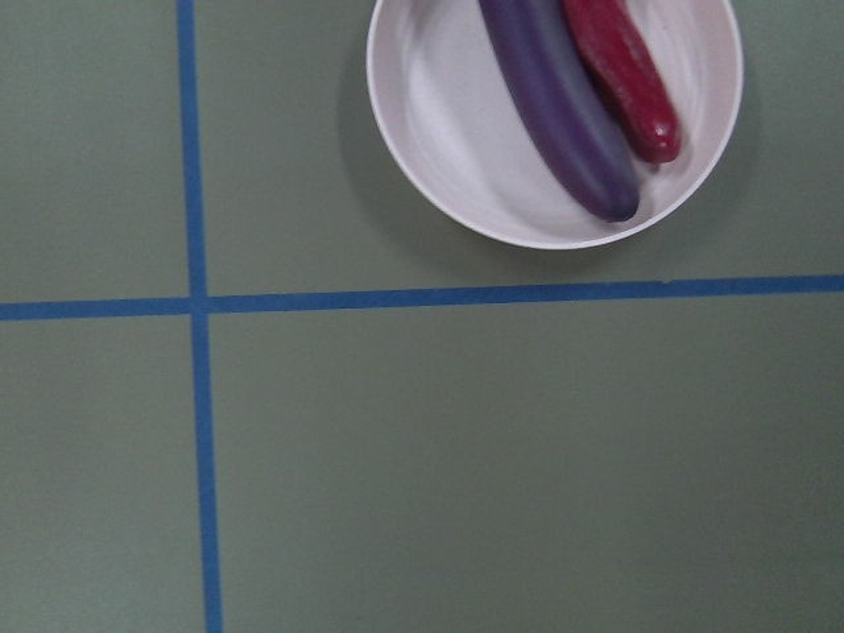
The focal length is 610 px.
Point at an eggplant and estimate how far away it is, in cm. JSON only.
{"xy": [572, 131], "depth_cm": 32.2}
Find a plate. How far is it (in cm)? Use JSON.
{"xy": [450, 124], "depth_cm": 35.1}
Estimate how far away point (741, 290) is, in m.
0.350
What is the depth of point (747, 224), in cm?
35.1
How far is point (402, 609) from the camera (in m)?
0.352
